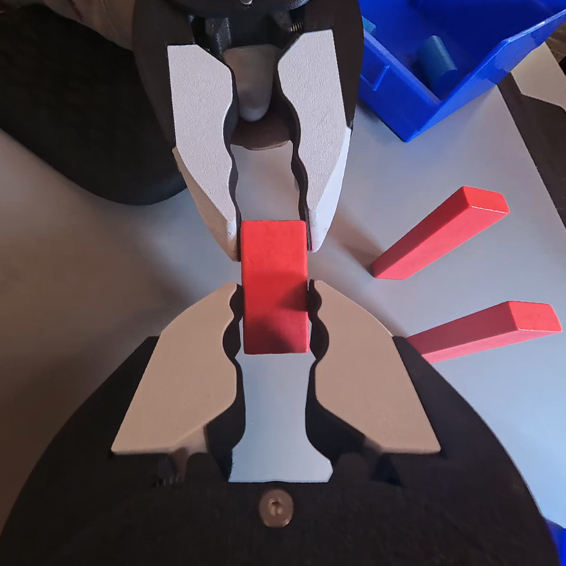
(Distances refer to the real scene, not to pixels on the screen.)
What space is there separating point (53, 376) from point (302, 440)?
5.65 inches

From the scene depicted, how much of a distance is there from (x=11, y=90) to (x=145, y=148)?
3.43 inches

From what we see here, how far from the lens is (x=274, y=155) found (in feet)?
0.87

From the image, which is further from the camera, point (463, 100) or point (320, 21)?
point (463, 100)

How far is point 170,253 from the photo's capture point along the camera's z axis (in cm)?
19.7

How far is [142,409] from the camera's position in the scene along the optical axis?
0.222ft

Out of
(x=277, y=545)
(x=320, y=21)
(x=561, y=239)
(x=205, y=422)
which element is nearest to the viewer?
(x=277, y=545)

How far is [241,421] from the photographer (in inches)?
2.85

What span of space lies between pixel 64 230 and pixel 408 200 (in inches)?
11.22

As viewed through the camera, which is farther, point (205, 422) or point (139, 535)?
point (205, 422)

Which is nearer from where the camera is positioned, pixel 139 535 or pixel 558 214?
pixel 139 535

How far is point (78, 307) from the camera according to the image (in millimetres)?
166

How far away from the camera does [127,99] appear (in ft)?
0.71

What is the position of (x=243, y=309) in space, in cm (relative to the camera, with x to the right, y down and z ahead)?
(-1.8, 1.3, 13.0)

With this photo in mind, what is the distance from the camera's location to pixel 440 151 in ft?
1.12

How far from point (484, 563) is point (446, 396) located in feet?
0.12

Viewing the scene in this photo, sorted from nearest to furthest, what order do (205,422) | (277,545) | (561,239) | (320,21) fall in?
1. (277,545)
2. (205,422)
3. (320,21)
4. (561,239)

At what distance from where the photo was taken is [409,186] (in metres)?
0.30

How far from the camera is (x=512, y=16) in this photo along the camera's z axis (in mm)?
417

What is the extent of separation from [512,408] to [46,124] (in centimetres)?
38.7

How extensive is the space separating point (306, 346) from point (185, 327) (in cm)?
5.7

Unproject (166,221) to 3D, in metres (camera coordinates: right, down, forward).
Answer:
(-0.083, -0.042, 0.206)

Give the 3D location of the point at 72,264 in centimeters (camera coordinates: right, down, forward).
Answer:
(-12.9, -1.0, 17.5)
